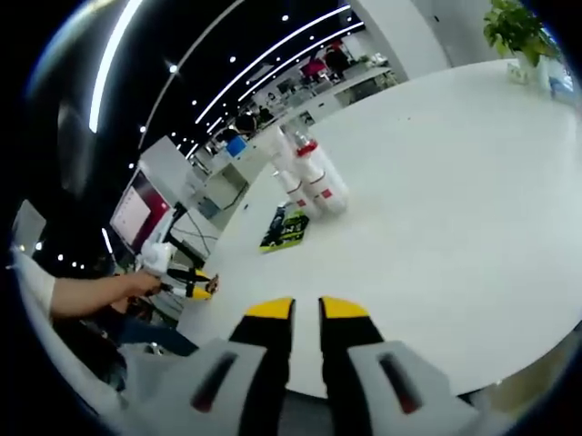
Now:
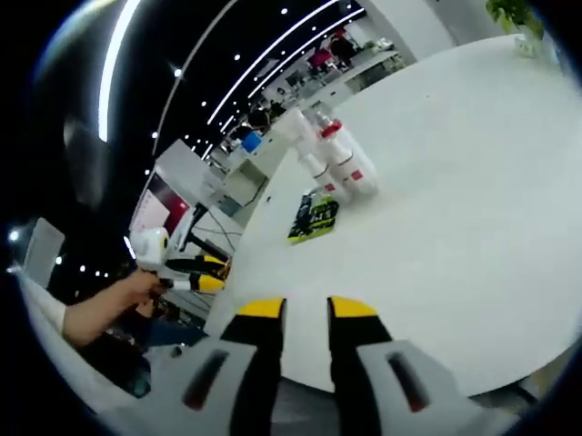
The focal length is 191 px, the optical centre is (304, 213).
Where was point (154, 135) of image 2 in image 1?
[142, 130]
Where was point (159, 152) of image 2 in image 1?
[145, 146]
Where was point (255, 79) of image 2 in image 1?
[248, 83]
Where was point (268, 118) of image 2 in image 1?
[255, 123]
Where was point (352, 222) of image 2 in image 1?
[321, 237]
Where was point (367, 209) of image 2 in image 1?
[335, 225]
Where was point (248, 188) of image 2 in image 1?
[229, 192]
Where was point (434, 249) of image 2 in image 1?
[392, 267]
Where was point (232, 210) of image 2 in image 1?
[210, 212]
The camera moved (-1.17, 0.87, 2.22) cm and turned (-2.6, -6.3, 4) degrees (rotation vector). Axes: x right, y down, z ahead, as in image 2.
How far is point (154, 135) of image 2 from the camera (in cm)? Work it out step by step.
Match in image 1: (142, 130)
Lens distortion: too large to triangulate
Estimated depth ≈ 296.6 cm
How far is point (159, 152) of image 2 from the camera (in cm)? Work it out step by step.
Match in image 1: (145, 146)
Lens distortion: too large to triangulate
Estimated depth ≈ 380.7 cm
